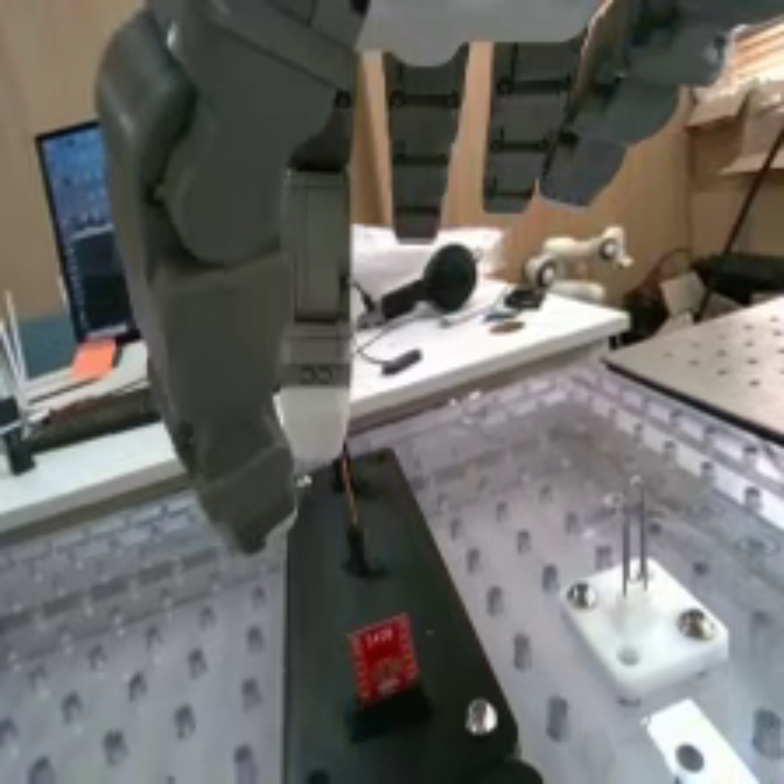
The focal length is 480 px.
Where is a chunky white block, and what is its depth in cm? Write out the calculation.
Location: (645, 628)
Edge pixels: (592, 652), (678, 586)
Span in pixels = sqrt((678 - 592)**2 + (652 - 586)**2) = 108 px
Actual span ~ 3.9 cm
Depth = focal length * actual span / span in pixels = 480 * 3.9 / 108 = 17.3 cm
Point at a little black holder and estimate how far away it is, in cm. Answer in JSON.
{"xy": [390, 715], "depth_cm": 14.7}
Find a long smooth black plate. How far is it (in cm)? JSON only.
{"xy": [313, 603], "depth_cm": 20.0}
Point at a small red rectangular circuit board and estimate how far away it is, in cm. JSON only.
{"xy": [386, 656], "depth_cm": 15.0}
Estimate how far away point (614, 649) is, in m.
0.155
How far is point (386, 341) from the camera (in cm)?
88.3
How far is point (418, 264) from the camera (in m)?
1.084
